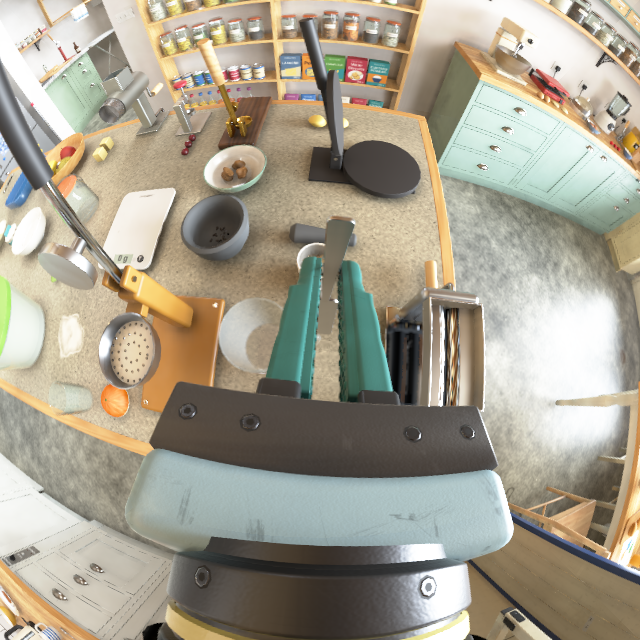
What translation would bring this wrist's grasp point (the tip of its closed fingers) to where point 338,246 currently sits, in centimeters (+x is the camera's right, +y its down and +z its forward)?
(0.2, -0.4, -4.1)

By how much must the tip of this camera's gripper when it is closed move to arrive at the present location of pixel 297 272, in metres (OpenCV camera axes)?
(-0.049, -0.061, 0.357)

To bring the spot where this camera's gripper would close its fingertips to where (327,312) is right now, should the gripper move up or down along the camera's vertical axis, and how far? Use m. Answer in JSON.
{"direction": "down", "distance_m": 0.023}

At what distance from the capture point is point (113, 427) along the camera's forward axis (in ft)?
1.43

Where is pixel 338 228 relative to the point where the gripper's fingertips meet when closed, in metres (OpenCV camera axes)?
(0.002, -0.008, -0.056)

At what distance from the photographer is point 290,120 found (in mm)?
636

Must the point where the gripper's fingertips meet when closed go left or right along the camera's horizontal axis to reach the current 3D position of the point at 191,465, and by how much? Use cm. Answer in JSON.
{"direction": "left", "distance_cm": 3.1}

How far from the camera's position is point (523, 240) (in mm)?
1625

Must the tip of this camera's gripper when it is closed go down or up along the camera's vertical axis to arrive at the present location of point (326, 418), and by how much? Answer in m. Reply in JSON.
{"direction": "down", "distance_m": 0.052}

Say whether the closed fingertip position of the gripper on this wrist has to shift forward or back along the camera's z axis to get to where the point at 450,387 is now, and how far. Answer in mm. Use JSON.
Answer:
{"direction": "forward", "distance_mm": 198}

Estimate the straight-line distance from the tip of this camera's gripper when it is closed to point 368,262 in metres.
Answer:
0.39

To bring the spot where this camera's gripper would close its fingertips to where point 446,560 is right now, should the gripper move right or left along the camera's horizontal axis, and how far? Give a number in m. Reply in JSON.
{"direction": "right", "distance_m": 0.016}

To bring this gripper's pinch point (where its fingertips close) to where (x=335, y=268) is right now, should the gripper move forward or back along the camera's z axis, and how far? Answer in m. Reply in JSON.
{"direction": "back", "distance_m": 0.018}

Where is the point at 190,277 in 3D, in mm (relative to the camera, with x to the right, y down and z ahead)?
(-262, -86, 515)

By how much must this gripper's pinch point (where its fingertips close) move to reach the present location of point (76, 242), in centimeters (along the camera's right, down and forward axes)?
(-24.9, -4.8, 2.8)

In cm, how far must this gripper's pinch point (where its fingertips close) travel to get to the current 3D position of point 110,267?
26.5

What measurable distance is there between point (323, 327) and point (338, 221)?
0.605 ft

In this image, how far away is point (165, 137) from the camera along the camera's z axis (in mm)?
624
